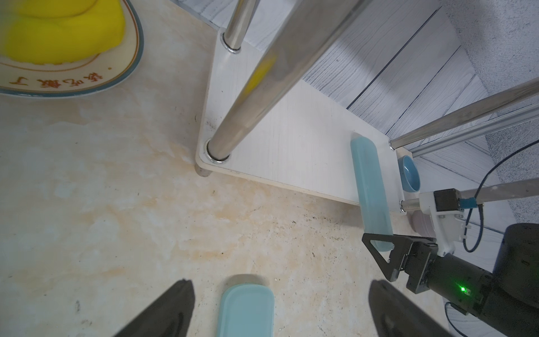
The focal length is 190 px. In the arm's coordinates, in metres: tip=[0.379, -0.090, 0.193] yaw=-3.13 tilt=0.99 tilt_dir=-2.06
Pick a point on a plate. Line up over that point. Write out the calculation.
Plate: pixel (128, 67)
Going straight down, the gripper lands at: (191, 267)
Gap right in the picture ≈ -0.108 m
Gap up in the picture ≈ 0.211 m
Picture right, in the arm's axes = (cos(yaw), sin(yaw)) = (cos(-3.13), sin(-3.13)) = (-1.000, -0.012)
Picture up, in the arm's axes = (-sin(yaw), cos(yaw)) = (0.012, -1.000)
Move = gap right * picture right + gap up * picture up = -0.108 * (-1.000, -0.012) + 0.211 * (0.012, -1.000) = (0.111, -0.210) m
Target = tip + move = (0.379, -0.090) + (0.111, -0.210) = (0.490, -0.300) m
Length of the move = sqrt(0.111^2 + (-0.210)^2) = 0.238 m
Lined up before moving (within 0.02 m)? 0.238 >= 0.02, so no
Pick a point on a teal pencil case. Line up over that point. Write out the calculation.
Teal pencil case: pixel (369, 187)
Going straight down, the gripper lands at: (191, 267)
Gap right in the picture ≈ 0.283 m
Gap up in the picture ≈ 0.126 m
Picture right, in the arm's axes = (cos(yaw), sin(yaw)) = (cos(-3.13), sin(-3.13)) = (-1.000, -0.012)
Picture up, in the arm's axes = (-sin(yaw), cos(yaw)) = (0.012, -1.000)
Move = gap right * picture right + gap up * picture up = 0.283 * (-1.000, -0.012) + 0.126 * (0.012, -1.000) = (-0.281, -0.129) m
Target = tip + move = (0.379, -0.090) + (-0.281, -0.129) = (0.098, -0.219) m
Length of the move = sqrt((-0.281)^2 + (-0.129)^2) = 0.309 m
Lined up before moving (within 0.02 m)? 0.309 >= 0.02, so no
